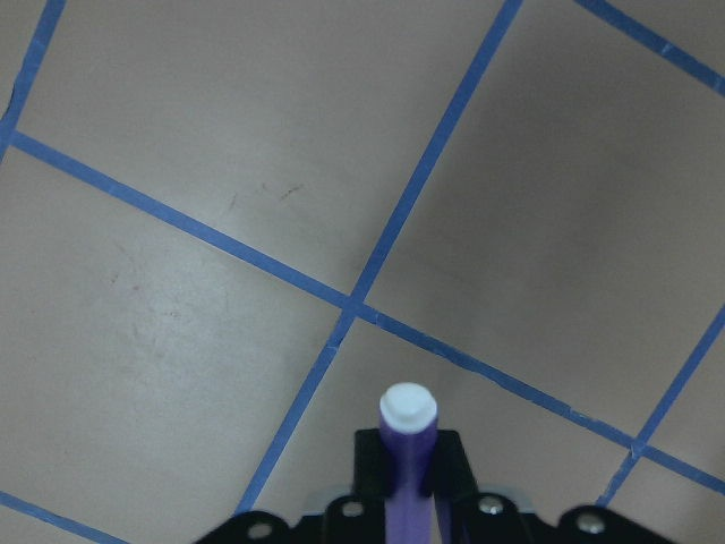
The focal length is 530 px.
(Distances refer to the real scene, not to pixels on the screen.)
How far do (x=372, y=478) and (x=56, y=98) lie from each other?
311mm

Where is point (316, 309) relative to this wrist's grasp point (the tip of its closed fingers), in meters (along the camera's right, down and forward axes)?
(-0.046, -0.033, 0.195)

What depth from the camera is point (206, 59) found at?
1.045ft

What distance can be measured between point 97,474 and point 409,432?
0.323 metres

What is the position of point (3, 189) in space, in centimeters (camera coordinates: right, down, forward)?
(-22.6, -5.3, 32.7)

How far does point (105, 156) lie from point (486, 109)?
0.241 meters

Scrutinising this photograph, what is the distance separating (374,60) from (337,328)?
0.174 m

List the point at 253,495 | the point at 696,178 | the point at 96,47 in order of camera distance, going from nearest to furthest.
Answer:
the point at 96,47 < the point at 696,178 < the point at 253,495

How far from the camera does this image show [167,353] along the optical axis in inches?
13.99

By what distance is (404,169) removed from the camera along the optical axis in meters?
0.339

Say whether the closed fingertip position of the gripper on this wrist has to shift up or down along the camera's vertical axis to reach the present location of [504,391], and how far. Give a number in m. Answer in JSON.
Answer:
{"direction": "down", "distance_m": 0.026}

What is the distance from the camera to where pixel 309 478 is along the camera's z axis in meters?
0.381

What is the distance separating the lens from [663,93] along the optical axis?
338mm

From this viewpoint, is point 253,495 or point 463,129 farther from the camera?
point 253,495

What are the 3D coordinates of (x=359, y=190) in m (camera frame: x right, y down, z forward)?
(-0.004, -0.054, 0.340)

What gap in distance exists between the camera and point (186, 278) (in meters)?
0.346

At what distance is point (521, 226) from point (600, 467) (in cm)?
19.5

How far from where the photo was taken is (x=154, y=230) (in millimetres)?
338

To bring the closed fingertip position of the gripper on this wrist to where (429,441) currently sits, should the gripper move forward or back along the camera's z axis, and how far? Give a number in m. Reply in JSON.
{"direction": "back", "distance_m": 0.019}

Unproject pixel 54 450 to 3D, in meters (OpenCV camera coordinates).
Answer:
(-0.217, 0.123, 0.366)

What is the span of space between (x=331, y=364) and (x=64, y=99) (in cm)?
23.7

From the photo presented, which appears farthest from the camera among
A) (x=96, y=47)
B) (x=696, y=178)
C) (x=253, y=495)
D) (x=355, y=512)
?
(x=253, y=495)

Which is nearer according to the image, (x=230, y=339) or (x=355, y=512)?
(x=355, y=512)

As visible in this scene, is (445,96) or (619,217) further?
(619,217)

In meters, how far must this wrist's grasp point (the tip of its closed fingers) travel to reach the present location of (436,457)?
0.023

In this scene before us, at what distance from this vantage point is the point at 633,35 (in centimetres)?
32.9

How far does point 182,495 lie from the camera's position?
1.241 feet
